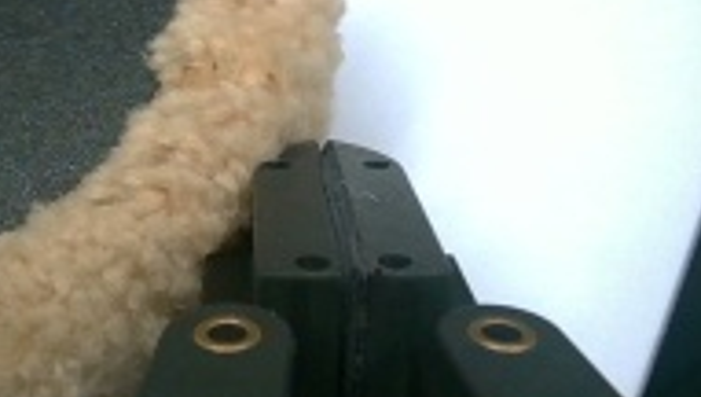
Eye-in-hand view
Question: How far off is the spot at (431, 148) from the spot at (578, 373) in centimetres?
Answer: 7.0

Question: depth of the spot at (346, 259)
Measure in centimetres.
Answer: 8.7

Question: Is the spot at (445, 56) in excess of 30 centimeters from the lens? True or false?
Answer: false

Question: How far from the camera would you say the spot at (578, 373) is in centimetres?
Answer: 7.2

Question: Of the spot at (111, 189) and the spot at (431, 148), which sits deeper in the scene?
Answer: spot at (431, 148)

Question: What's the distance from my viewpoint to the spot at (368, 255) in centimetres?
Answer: 8.6

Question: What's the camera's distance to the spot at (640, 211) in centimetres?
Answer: 13.9

